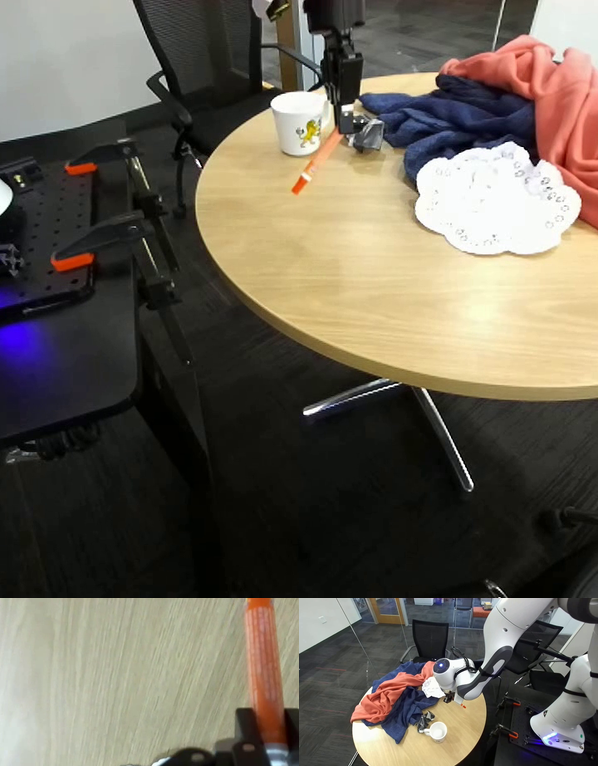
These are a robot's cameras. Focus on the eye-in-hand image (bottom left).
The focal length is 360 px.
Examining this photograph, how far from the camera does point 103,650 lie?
12.84 inches

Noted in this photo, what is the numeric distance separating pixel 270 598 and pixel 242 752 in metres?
0.089

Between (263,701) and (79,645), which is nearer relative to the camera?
(263,701)

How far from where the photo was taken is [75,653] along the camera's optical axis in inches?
13.46

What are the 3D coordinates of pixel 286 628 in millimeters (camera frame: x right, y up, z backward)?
(99, 39, -250)

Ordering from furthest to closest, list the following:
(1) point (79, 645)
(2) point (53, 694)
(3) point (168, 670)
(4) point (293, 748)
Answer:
1. (2) point (53, 694)
2. (1) point (79, 645)
3. (3) point (168, 670)
4. (4) point (293, 748)

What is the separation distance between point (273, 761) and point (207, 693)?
151 mm

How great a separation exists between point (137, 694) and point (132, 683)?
0.011 meters

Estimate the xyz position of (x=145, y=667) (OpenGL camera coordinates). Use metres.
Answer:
(-0.003, 0.012, -0.312)

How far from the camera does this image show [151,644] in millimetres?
304

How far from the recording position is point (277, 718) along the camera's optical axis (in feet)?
0.479

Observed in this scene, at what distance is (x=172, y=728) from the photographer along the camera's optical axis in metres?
0.318

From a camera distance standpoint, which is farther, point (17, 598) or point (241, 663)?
point (17, 598)

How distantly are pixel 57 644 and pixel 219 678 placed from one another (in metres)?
0.157

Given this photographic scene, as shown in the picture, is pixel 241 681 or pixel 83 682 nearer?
pixel 241 681

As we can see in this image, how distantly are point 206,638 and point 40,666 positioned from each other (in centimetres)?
17.3

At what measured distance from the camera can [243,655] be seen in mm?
270

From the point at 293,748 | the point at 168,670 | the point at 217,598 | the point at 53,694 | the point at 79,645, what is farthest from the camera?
the point at 53,694

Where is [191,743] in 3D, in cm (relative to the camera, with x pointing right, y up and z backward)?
(3.7, -5.4, -31.4)

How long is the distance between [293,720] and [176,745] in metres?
0.186

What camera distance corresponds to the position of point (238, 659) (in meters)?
0.273

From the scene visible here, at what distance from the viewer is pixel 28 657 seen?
369 millimetres

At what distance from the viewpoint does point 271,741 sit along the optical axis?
14.3cm
